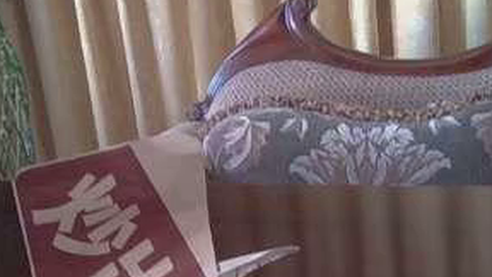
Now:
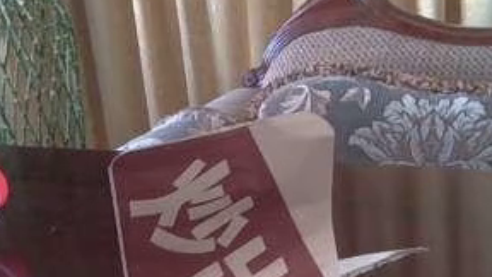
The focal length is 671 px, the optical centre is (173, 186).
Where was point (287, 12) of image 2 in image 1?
[229, 49]
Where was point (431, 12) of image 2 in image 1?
[365, 46]
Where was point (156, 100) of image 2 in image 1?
[106, 135]
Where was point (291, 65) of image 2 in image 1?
[233, 99]
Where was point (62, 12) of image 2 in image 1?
[10, 52]
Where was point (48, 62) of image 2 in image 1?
out of view
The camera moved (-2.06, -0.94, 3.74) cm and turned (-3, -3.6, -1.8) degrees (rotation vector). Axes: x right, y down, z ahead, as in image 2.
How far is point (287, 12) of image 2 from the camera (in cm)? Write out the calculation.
In image 1: (229, 49)
Lens distortion: small
Without the rotation = (229, 49) rotated by (3, 3.6, 1.8) degrees = (278, 13)
Disparity in x = 278 − 287 = -9 px, too small to triangulate
Depth ≈ 226.1 cm
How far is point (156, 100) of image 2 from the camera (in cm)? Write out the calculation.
In image 1: (106, 135)
Lens distortion: small
Without the rotation = (106, 135) rotated by (3, 3.6, 1.8) degrees = (150, 98)
Disparity in x = 150 − 156 = -6 px, too small to triangulate
Depth ≈ 261.3 cm
